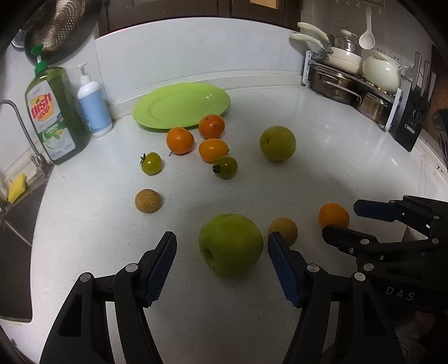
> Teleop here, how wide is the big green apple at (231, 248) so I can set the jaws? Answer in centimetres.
Probably around 4.5 centimetres.
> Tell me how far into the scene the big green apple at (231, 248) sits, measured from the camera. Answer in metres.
Roughly 0.105 metres from the viewpoint.
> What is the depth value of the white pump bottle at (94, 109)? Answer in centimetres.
26.7 centimetres, roughly.
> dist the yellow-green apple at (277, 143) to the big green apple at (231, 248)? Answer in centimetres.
Just about 15.1 centimetres.
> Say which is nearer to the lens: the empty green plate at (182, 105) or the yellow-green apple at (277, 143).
The yellow-green apple, by the look of it.
